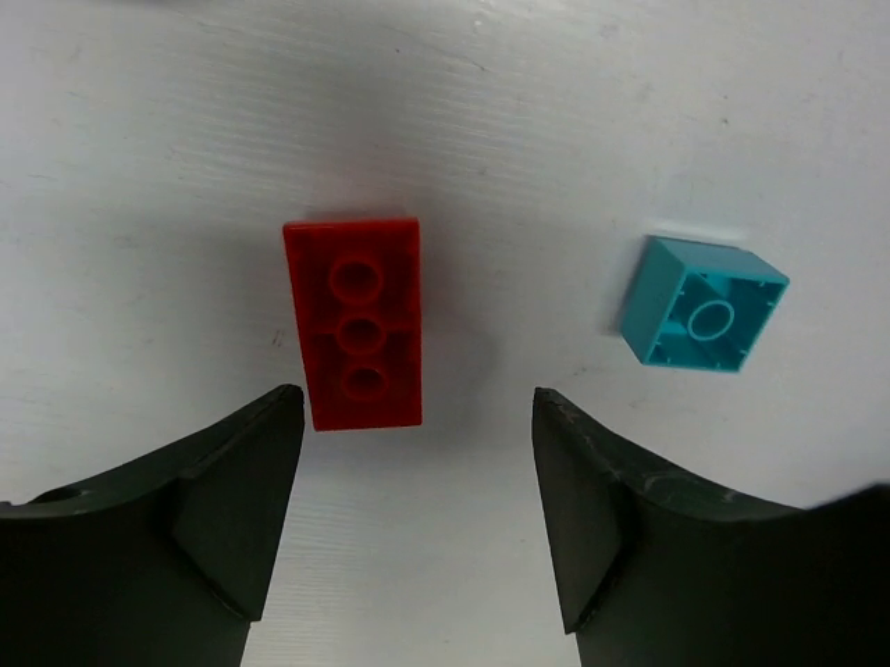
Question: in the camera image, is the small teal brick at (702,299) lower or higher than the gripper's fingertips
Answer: higher

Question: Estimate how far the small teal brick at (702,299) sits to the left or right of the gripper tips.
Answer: 7.9cm to the right

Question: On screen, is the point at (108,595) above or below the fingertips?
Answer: below

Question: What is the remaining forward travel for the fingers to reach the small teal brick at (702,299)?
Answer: about 2.1cm

